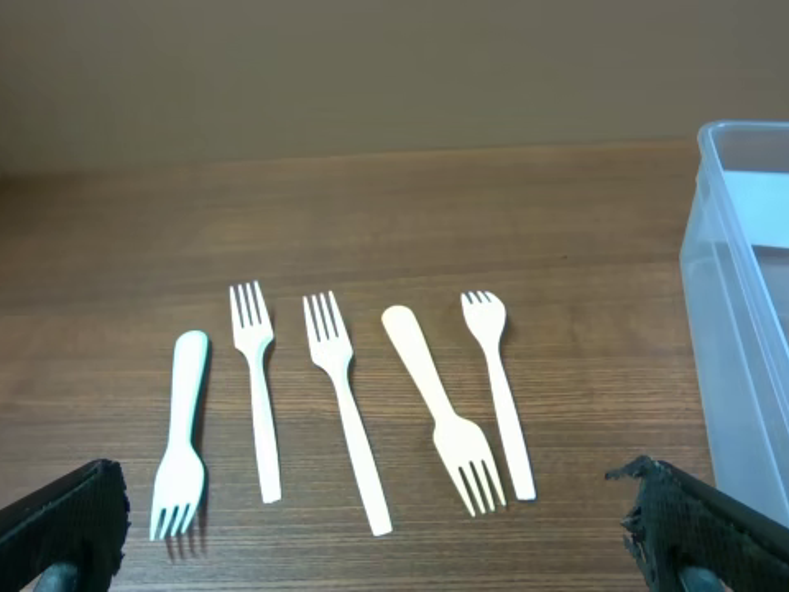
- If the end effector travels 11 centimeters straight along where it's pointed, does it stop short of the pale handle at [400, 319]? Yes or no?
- yes
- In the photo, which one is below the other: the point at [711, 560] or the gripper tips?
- the point at [711, 560]
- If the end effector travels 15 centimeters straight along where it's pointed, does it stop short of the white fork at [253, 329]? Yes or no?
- yes
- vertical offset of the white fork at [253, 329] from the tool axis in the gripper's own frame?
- down 11.3 centimeters
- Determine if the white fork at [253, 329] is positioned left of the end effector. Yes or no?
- yes
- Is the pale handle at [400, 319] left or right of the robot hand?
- right
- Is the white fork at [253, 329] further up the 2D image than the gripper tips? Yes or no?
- yes
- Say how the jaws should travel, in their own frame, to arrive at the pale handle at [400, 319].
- right 1.1 centimeters; down 10.5 centimeters; forward 25.5 centimeters
